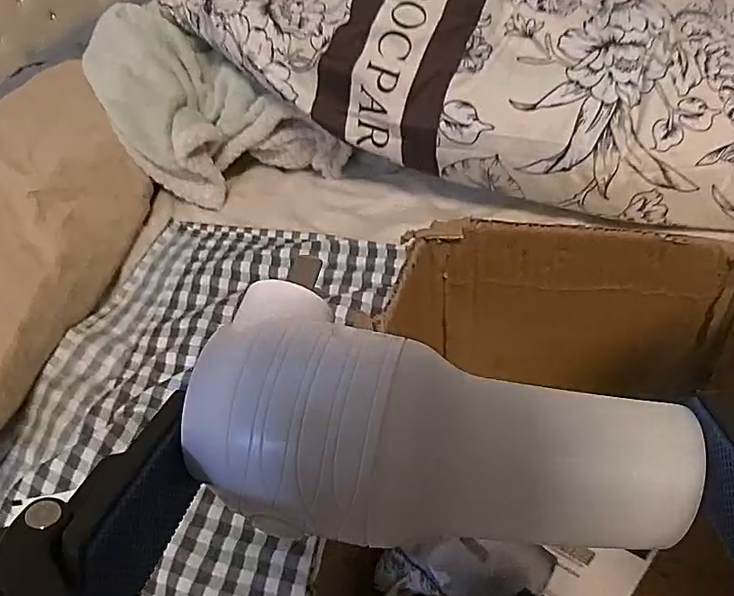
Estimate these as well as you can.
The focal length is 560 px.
* **pixel x=234, y=303 camera range:** 50.1 centimeters
* **depth reading for pixel x=83, y=445:** 37.4 centimeters
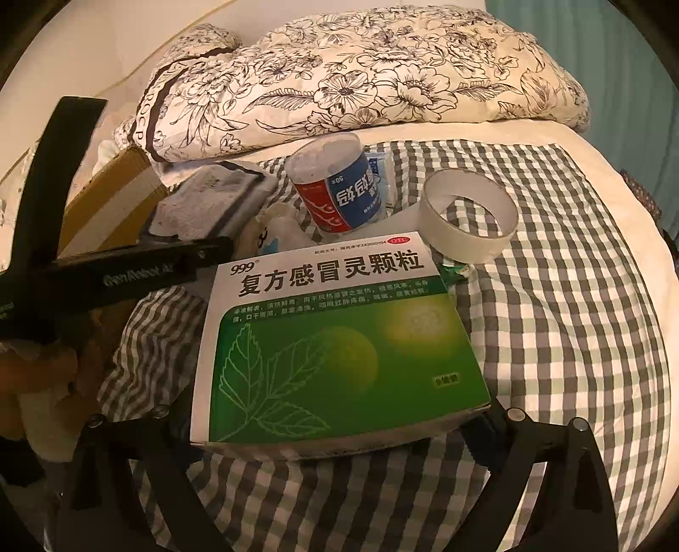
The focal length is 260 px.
* **pixel x=132, y=376 camera range:** 19.3 centimeters
* **depth reading for pixel x=318, y=492:** 11.3 centimeters
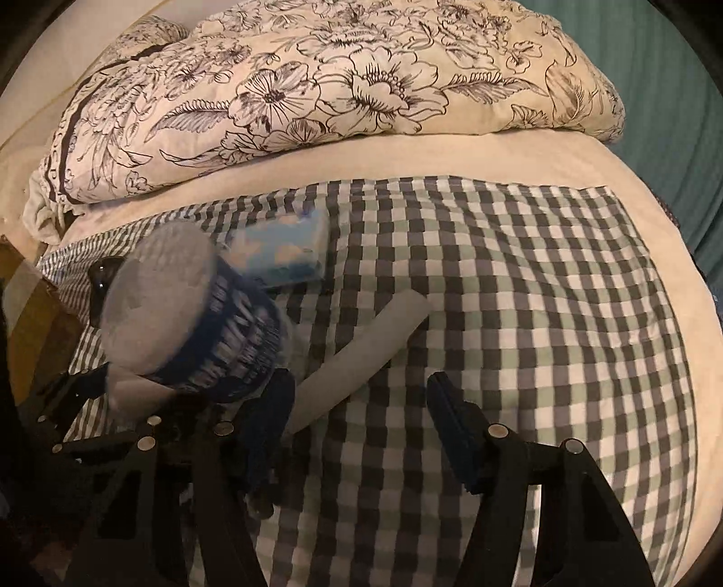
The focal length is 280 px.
* **pixel x=373, y=245 camera range:** 16.6 centimeters
* **depth reading for pixel x=443, y=186:** 18.4 centimeters
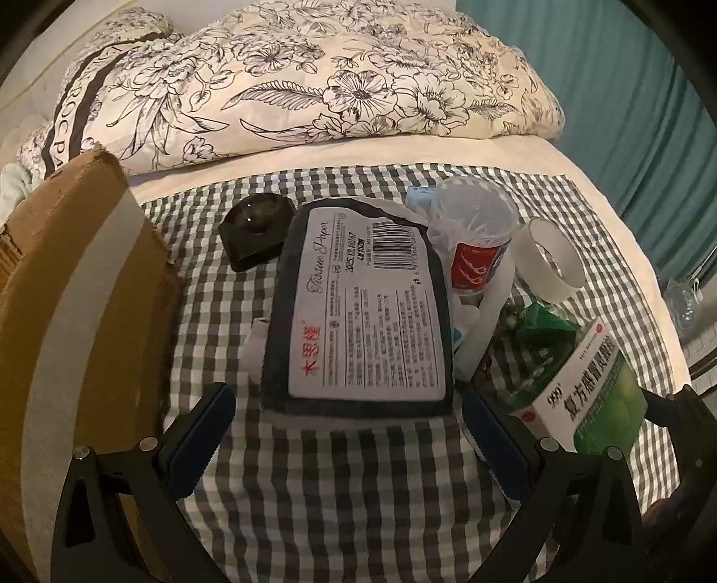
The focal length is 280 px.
* **pixel x=432, y=171 camera range:** 28.7 centimeters
* **depth reading for pixel x=144, y=332:** 14.9 centimeters
